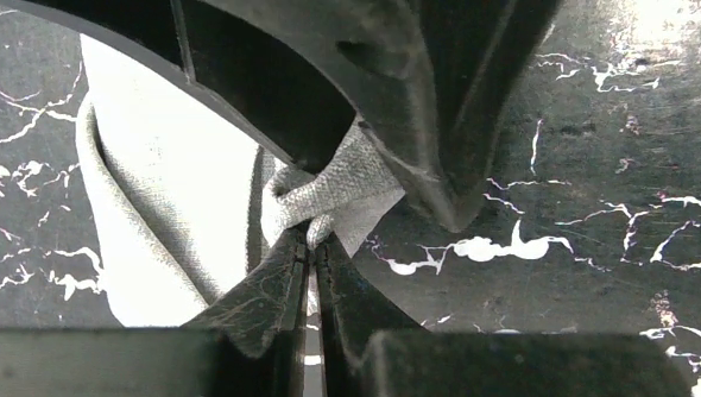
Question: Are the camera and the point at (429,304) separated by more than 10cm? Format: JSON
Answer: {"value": true}

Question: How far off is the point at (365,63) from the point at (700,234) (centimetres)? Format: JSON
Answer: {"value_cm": 13.3}

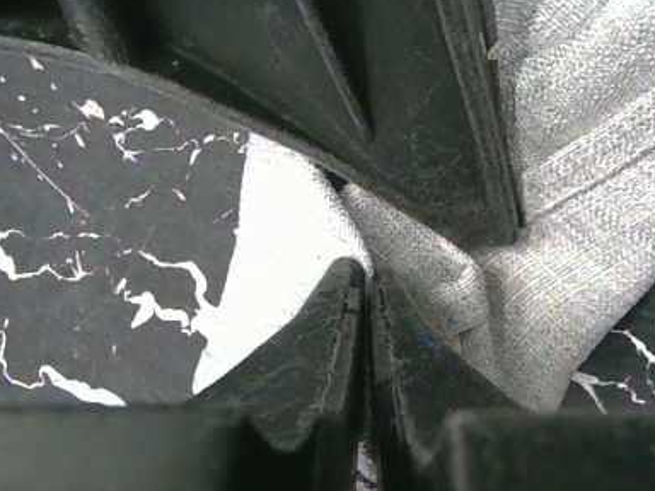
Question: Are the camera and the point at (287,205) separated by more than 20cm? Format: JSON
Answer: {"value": false}

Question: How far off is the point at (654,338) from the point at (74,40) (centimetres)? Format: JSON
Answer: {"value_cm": 13.1}

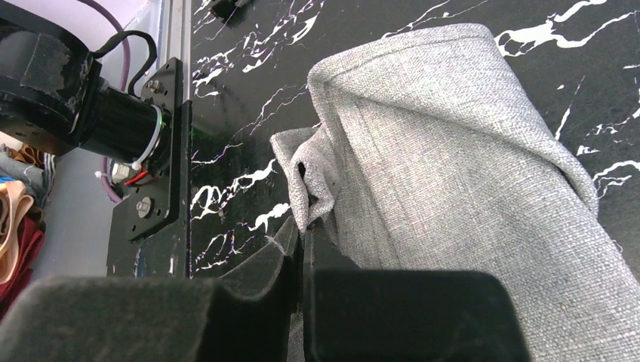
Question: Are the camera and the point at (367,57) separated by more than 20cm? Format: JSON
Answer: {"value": false}

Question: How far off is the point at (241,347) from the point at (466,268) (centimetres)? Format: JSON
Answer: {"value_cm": 10.3}

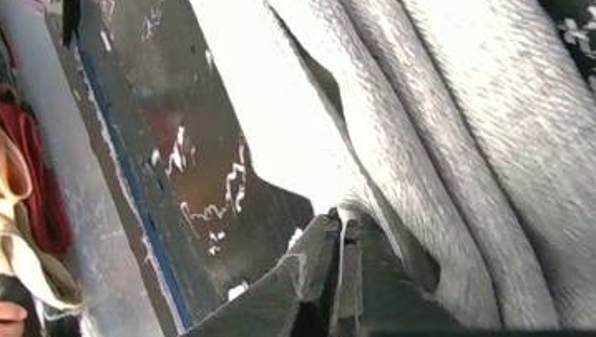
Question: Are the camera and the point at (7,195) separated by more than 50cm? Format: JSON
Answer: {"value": true}

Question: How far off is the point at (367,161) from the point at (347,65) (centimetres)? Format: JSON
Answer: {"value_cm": 1.8}

